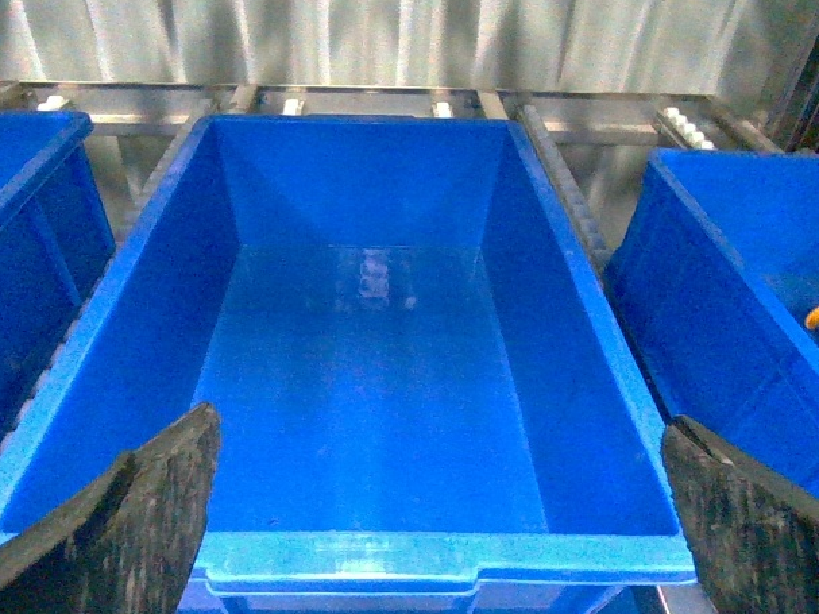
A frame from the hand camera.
(1) Please estimate how far the deep blue crate at x=590, y=339 lies ahead of the gripper tips along its pointing axis. (in cm)
Solution: about 23.2 cm
(2) Align with the deep blue crate at x=590, y=339: left or right?
Solution: right
